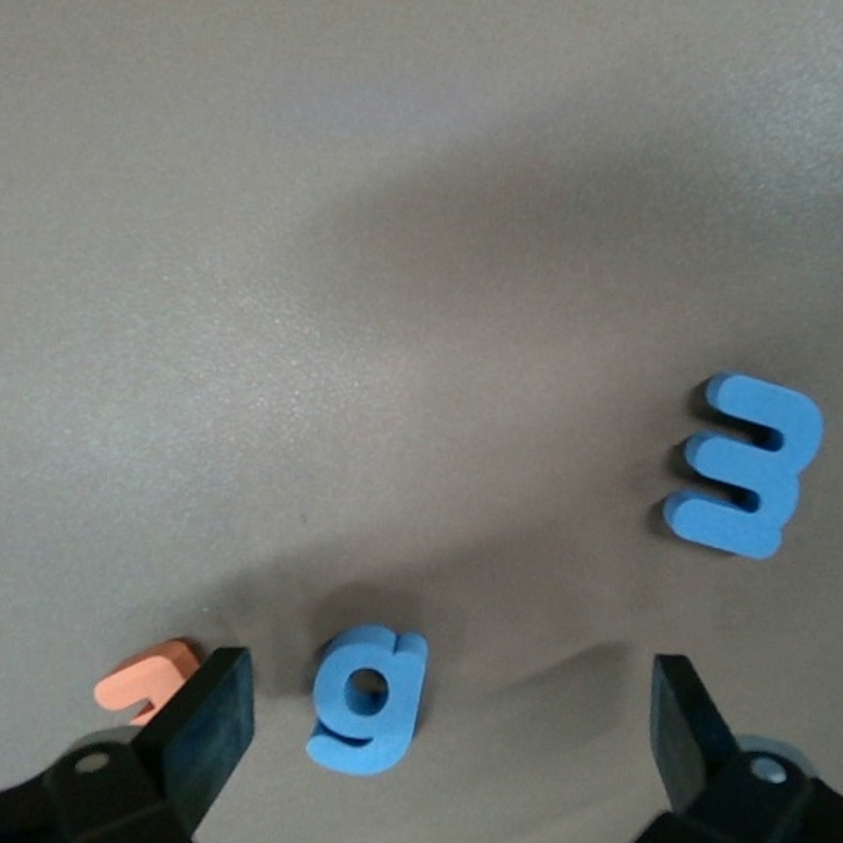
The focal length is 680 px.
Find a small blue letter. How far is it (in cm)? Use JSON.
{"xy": [362, 729], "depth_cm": 15.2}
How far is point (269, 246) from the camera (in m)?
0.14
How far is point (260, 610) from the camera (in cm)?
15.5
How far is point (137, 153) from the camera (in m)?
0.14
